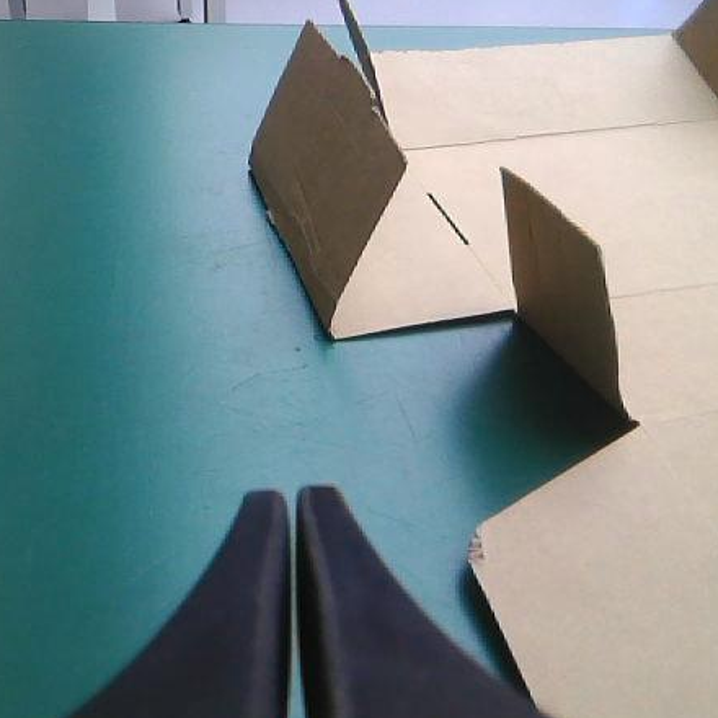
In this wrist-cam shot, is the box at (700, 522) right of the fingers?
yes
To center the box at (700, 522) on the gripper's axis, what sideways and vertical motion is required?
Move the gripper 16.5 centimetres right and 11.3 centimetres down.
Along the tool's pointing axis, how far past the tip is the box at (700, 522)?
17.4 centimetres along the approach axis.
